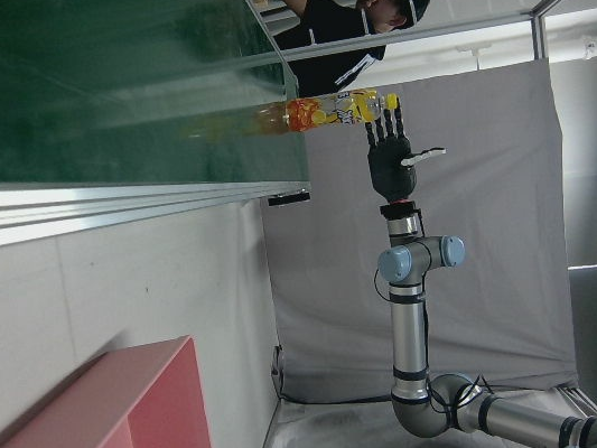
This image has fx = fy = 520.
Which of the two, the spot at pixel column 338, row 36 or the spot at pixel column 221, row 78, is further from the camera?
spot at pixel column 338, row 36
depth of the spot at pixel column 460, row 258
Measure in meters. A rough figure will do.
1.2
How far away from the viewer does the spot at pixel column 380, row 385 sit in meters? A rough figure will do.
1.7
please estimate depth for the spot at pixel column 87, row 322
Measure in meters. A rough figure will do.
0.6
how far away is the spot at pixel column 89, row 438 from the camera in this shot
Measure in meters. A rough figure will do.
0.4
